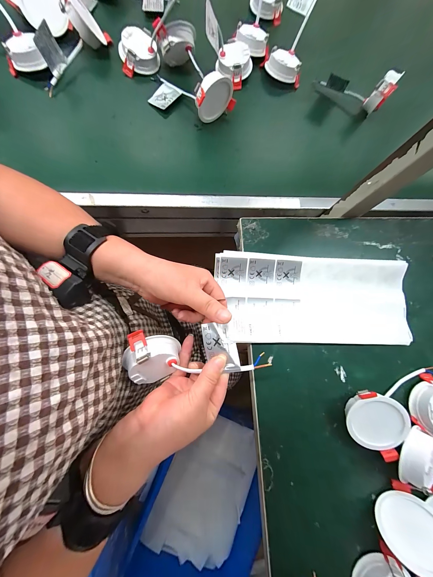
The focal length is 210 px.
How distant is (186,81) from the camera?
390 millimetres

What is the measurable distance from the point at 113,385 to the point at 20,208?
0.704ft

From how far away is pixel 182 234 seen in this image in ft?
1.535

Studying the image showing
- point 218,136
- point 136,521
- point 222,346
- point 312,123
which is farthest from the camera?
point 136,521

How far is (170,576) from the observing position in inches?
29.41

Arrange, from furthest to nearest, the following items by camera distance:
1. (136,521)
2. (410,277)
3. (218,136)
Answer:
(136,521), (218,136), (410,277)

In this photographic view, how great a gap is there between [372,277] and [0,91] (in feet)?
2.254

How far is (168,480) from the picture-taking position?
865mm

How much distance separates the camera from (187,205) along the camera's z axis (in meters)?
0.357

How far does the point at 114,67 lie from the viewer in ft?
1.317

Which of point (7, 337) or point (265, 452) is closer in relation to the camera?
point (7, 337)

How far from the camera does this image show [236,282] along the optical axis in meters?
0.313

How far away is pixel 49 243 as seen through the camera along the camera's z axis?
0.236 m

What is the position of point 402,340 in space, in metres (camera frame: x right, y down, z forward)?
(0.285, 0.080, 0.320)

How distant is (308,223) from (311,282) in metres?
0.103

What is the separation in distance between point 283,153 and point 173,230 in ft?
1.076

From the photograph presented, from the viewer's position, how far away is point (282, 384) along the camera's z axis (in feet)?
0.980

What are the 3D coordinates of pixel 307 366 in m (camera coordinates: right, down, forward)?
(0.133, 0.114, 0.306)

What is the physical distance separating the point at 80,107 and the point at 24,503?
0.540 metres

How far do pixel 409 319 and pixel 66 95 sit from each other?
2.319 feet

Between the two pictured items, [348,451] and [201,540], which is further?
[201,540]

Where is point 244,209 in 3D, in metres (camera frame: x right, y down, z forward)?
(0.050, -0.142, 0.372)

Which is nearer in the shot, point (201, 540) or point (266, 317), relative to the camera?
point (266, 317)
